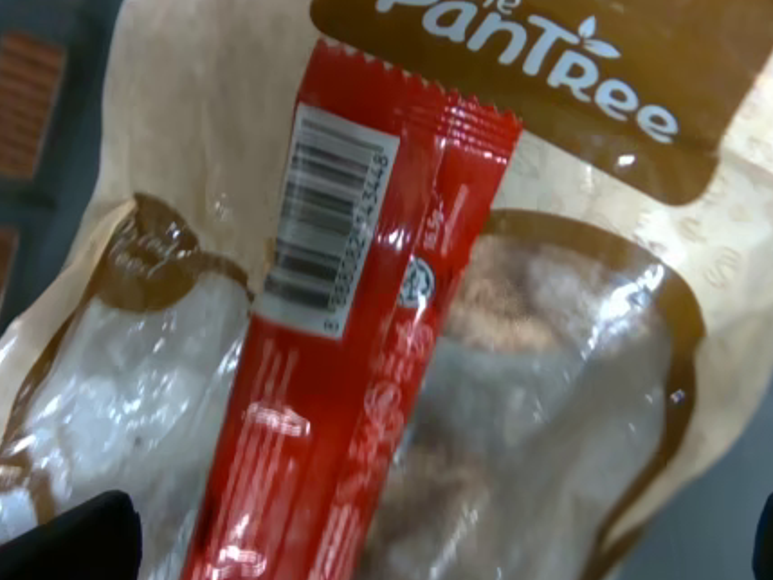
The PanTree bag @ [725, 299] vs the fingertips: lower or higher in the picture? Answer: higher
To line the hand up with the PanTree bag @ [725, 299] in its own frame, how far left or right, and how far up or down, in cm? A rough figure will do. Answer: right by 5 centimetres; up by 3 centimetres
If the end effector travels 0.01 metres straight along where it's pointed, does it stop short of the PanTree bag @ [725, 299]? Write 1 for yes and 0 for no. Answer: 1
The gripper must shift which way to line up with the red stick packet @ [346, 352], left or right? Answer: left
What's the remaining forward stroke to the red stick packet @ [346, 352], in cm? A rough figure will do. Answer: 1 centimetre
